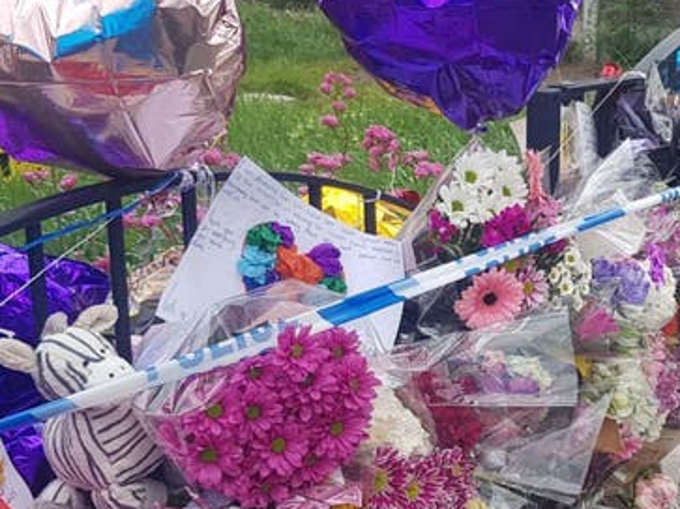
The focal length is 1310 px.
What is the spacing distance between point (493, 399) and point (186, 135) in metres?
0.73

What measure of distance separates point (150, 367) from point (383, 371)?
385mm

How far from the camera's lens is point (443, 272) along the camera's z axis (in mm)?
2341

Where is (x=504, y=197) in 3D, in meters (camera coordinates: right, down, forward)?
(0.32, -0.11, 2.53)

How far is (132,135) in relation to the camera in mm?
1989

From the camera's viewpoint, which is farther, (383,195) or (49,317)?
(383,195)

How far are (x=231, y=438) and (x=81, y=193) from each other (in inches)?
20.1

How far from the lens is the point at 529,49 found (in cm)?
242

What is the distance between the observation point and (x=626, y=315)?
2.65 m

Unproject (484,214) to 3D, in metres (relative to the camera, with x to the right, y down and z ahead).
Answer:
(0.27, -0.08, 2.50)

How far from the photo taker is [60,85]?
189cm

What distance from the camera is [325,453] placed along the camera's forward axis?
189 cm

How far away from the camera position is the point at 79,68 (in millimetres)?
1865

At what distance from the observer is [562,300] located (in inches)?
99.1

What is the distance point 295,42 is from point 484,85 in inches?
344

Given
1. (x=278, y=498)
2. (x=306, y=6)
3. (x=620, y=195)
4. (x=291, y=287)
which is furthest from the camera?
(x=306, y=6)

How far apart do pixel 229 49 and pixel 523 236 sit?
802 millimetres

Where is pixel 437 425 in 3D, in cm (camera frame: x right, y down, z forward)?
(17, 30, 229)

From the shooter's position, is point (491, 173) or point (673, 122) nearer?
point (491, 173)

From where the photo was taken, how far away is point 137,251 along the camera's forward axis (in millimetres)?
3202

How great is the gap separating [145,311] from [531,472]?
832 millimetres

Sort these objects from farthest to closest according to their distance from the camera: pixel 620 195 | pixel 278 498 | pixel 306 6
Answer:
pixel 306 6 → pixel 620 195 → pixel 278 498
